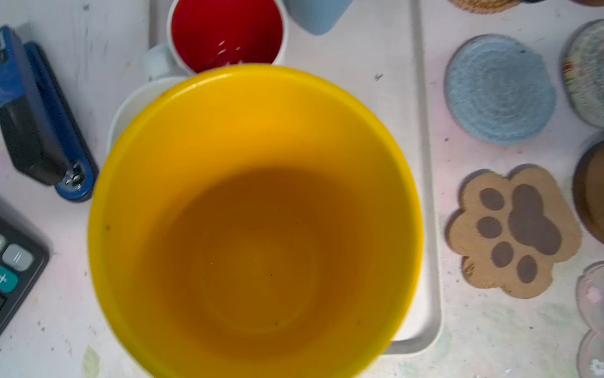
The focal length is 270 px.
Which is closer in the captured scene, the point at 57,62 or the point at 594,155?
the point at 57,62

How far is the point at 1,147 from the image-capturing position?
0.809 feet

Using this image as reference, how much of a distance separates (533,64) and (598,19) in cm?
8.9

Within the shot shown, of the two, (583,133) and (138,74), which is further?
(583,133)

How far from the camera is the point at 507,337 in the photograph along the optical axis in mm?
275

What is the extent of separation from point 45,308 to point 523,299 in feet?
1.490

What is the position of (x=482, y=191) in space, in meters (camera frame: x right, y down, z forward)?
(0.172, 0.005, 0.293)

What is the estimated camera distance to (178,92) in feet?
0.245

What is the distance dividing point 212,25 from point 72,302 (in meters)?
0.265

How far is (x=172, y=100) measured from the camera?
0.245 feet

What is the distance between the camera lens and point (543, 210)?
298 mm

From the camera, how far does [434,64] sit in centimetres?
32.1

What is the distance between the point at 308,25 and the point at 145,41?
0.165m

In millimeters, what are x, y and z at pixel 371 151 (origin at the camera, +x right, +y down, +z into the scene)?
(19, -9, 84)

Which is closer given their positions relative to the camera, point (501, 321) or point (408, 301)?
point (408, 301)

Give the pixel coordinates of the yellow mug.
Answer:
(256, 238)

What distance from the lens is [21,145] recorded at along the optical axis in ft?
0.642

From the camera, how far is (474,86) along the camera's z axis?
314mm
